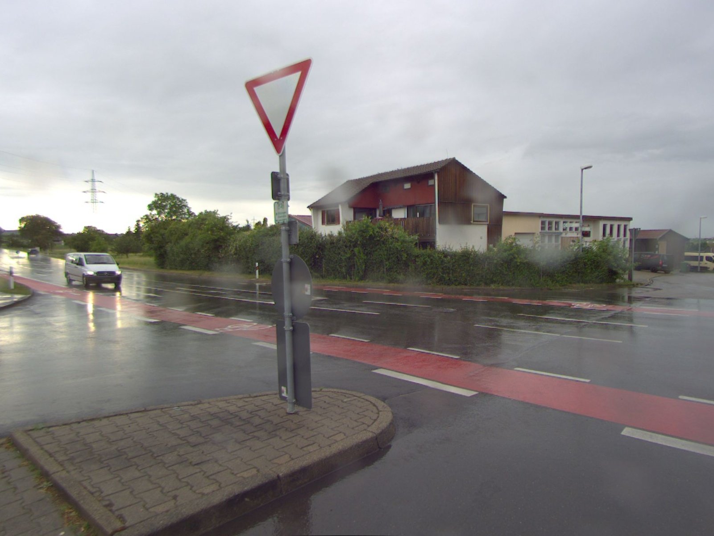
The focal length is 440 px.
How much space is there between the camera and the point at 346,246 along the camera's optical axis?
2730 centimetres

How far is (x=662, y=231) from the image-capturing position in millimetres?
53278

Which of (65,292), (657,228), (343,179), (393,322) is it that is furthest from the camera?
(657,228)

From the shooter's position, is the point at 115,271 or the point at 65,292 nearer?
the point at 65,292

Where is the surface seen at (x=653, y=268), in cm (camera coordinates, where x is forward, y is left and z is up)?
(4466, -2955, -5)

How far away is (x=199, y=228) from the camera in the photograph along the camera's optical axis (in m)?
36.1

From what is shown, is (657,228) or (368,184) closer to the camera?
(368,184)

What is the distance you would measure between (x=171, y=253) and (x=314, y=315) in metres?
20.5

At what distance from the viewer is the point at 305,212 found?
46.6 metres

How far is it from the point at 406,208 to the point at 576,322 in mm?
16828

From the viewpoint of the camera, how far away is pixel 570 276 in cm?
2385

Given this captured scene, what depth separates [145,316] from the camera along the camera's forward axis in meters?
11.6

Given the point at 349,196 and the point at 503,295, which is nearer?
the point at 503,295

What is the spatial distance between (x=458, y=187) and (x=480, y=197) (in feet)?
8.74

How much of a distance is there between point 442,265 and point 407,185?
14.2 meters

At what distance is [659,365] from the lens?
6632 mm

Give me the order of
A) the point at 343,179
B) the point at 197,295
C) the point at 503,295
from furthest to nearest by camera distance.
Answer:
the point at 343,179, the point at 197,295, the point at 503,295

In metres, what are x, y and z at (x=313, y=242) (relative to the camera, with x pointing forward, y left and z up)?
(28.61, 2.80, 1.58)

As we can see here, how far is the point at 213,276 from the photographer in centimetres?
3367

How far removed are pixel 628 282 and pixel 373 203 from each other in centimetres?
2061

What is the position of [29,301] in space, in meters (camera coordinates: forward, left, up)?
(14.96, 11.36, -1.13)

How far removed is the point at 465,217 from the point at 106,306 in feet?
86.9

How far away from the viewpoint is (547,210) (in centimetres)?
4027
